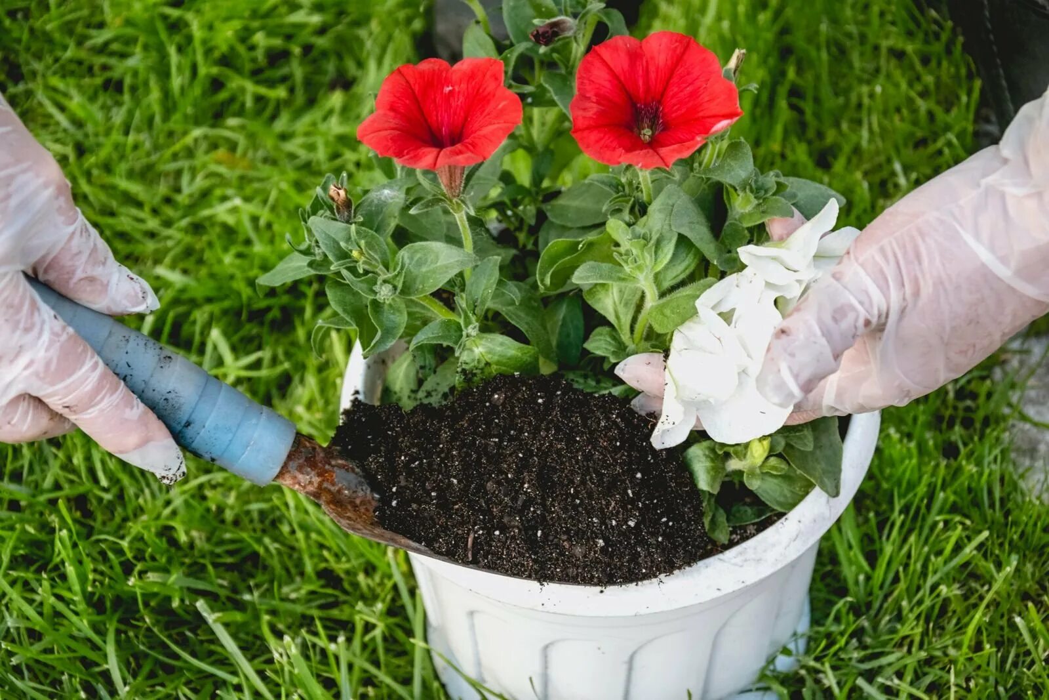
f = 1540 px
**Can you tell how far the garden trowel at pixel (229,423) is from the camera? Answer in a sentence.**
The distance between the camera and the garden trowel at pixel (229,423) comes out to 26.9 inches.

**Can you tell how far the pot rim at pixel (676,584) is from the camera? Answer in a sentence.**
The distance between the camera and the pot rim at pixel (676,584) comes out to 26.9 inches.

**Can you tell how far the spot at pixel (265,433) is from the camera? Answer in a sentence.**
The distance between the camera and the spot at pixel (265,433) comes out to 27.1 inches.

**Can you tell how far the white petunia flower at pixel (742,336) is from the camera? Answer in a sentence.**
The distance between the camera and the white petunia flower at pixel (742,336) comes out to 26.1 inches.

